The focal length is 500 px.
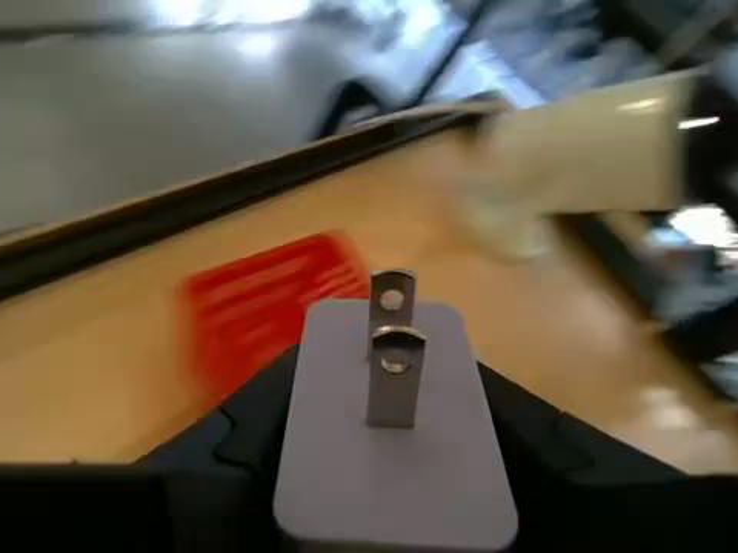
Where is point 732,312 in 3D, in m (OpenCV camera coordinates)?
(0.356, 0.036, 0.520)

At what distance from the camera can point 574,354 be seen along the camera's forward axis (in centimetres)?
46.4

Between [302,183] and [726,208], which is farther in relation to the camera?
[726,208]

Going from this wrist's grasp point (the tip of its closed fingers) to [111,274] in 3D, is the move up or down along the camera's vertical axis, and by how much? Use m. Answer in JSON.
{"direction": "up", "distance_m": 0.022}

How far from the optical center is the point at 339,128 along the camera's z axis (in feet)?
1.654

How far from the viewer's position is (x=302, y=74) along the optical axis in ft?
6.844

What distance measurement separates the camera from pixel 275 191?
1.247 feet

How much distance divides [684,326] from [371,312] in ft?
1.884

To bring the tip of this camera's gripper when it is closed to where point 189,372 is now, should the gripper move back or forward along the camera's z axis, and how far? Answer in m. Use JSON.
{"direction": "forward", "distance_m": 0.161}

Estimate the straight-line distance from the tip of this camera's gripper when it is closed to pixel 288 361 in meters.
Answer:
0.023

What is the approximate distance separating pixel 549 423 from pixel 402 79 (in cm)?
264.6

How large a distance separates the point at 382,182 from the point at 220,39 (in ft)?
5.936

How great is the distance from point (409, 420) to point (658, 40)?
0.968 m

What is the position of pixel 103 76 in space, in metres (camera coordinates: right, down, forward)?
(-0.845, -0.640, 1.510)

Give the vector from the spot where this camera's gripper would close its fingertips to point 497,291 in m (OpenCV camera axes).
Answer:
(0.113, -0.007, 0.347)

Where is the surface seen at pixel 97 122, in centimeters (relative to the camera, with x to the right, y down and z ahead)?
(-79.8, -45.5, 139.3)

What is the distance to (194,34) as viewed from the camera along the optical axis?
1866 millimetres

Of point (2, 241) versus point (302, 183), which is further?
point (302, 183)

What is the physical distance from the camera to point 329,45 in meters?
2.345

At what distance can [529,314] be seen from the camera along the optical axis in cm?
46.3

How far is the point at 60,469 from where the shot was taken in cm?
3.4

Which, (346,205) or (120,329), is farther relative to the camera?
(346,205)

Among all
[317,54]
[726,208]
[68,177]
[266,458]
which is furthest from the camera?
[317,54]

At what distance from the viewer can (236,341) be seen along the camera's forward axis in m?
0.292

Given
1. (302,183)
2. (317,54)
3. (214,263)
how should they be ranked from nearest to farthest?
(214,263) < (302,183) < (317,54)

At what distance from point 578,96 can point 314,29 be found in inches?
87.51

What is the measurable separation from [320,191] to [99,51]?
1.579 metres
